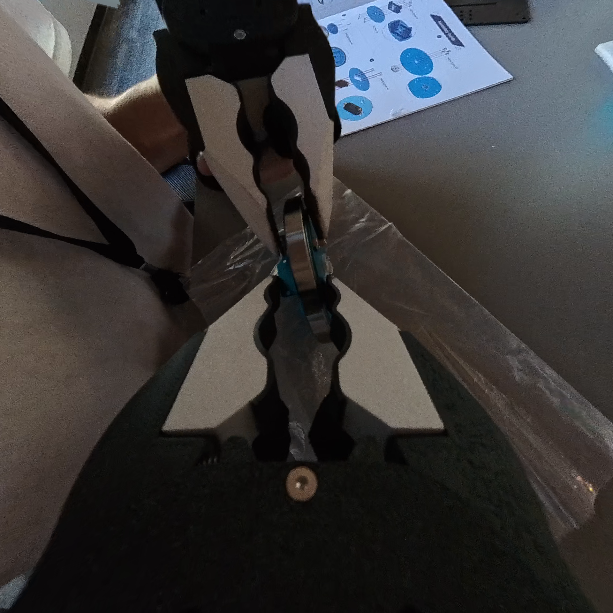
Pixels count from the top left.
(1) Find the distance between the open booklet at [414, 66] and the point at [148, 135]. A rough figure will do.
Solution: ~30 centimetres
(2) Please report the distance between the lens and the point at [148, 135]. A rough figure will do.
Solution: ~26 centimetres
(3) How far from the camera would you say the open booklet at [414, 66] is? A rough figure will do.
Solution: ~30 centimetres
